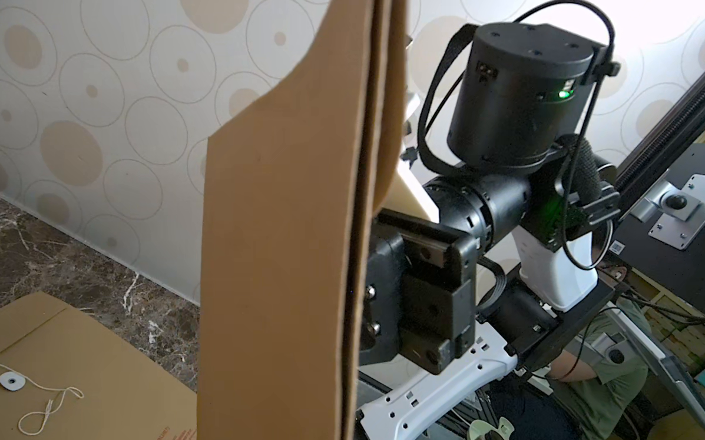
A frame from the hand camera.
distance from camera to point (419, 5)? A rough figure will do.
From the look of it, point (419, 5) is 24 inches from the camera.

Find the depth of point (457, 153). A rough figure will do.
The camera depth at point (457, 153) is 10 inches.

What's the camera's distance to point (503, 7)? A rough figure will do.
Seen from the camera, point (503, 7) lies at a depth of 24 inches.

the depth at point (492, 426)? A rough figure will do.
Looking through the camera, point (492, 426) is about 35 inches away.

